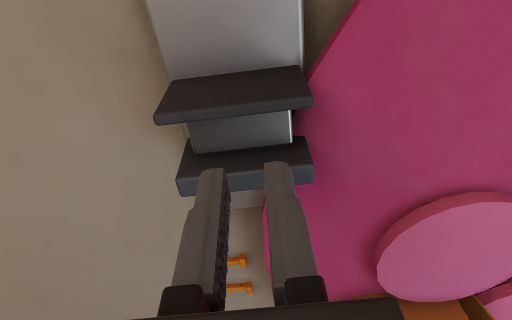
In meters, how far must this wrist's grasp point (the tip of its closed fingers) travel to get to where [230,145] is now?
0.127

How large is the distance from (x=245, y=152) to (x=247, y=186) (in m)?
0.031

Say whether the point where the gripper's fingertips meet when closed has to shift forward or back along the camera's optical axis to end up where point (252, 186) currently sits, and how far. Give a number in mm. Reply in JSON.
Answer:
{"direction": "forward", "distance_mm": 113}

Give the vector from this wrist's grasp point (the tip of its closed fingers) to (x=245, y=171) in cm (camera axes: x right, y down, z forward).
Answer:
(-0.4, 0.1, 10.6)

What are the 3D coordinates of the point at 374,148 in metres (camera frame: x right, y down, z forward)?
(0.108, -0.011, 0.278)

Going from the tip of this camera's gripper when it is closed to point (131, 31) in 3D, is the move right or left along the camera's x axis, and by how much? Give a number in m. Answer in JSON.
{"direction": "left", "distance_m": 0.099}

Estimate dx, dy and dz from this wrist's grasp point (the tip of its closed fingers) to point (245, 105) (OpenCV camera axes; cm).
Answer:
(-0.3, -4.5, 7.3)

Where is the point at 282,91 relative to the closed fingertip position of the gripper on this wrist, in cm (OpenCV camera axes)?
(2.2, -5.6, 8.1)

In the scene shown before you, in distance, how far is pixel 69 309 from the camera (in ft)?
1.627

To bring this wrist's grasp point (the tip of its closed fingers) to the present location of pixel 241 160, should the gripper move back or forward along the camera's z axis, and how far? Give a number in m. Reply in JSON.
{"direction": "forward", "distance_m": 0.118}

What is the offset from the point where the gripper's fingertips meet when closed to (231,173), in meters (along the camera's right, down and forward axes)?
(-0.015, 0.002, 0.106)

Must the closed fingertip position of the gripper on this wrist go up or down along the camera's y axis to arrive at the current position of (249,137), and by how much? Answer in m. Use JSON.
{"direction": "up", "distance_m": 0.027}

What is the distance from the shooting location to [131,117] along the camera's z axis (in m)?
0.299

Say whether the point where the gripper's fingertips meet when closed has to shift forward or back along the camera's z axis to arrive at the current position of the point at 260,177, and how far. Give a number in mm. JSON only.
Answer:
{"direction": "forward", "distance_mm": 108}

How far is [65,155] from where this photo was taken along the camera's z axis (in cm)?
32.2

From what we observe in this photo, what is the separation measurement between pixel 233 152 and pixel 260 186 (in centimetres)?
3.9

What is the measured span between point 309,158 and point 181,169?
0.340 feet

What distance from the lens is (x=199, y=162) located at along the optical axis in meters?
0.253

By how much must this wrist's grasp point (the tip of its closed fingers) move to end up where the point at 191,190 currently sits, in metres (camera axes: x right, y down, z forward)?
(-0.048, 0.016, 0.113)

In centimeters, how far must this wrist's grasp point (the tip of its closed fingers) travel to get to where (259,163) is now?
11.2
